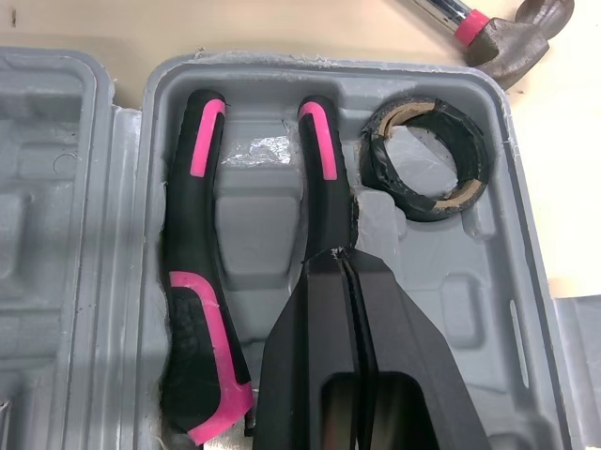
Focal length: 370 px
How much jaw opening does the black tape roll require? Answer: Approx. 1.8 in
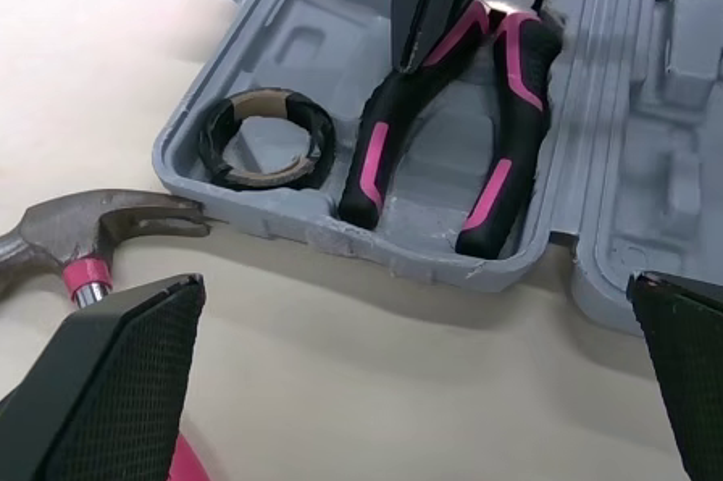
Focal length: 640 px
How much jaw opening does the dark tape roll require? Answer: Approx. 1.7 in
